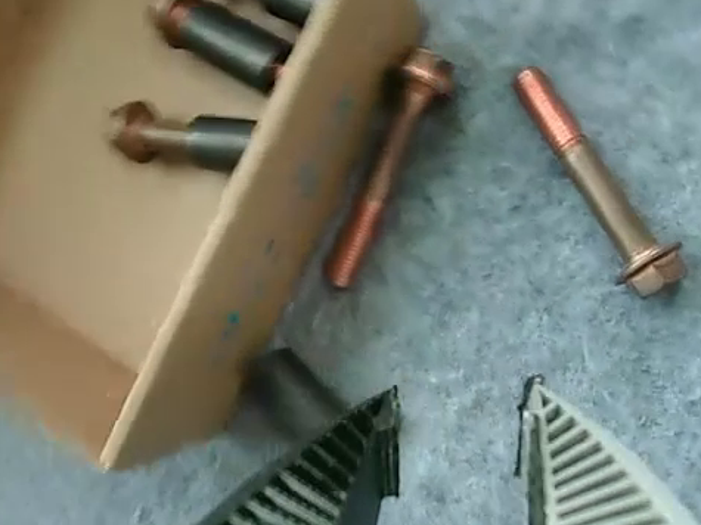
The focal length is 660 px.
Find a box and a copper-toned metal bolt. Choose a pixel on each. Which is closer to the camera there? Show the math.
Box: pixel (126, 280), depth ≈ 23.7 cm
Copper-toned metal bolt: pixel (654, 266), depth ≈ 17.6 cm
Compare the depths: 17.6 < 23.7
Answer: copper-toned metal bolt
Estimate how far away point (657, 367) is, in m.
0.190
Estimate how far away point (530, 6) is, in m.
0.200
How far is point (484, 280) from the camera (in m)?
0.204
